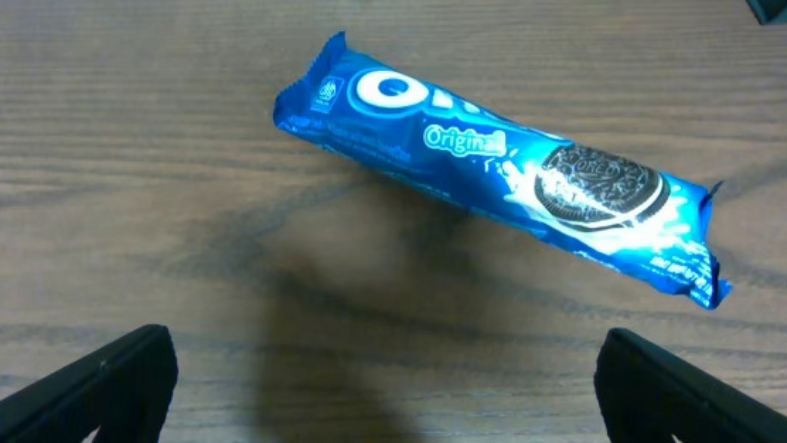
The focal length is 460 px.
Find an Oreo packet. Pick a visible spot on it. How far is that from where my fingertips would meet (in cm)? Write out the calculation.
Where the fingertips would meet: pixel (377, 353), depth: about 9.5 cm
Oreo packet: pixel (624, 215), depth: about 16.6 cm
Ahead = object depth - fingertip depth = 16.6 - 9.5 = 7.1 cm
Right of the fingertips: about 8.9 cm
Down from the fingertips: about -2.5 cm
Distance = sqrt(ahead^2 + right^2 + down^2) = sqrt(7.1^2 + 8.9^2 + (-2.5)^2) = 11.7 cm
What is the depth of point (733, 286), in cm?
19.5
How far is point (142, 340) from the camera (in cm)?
9.2
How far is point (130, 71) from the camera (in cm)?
24.1
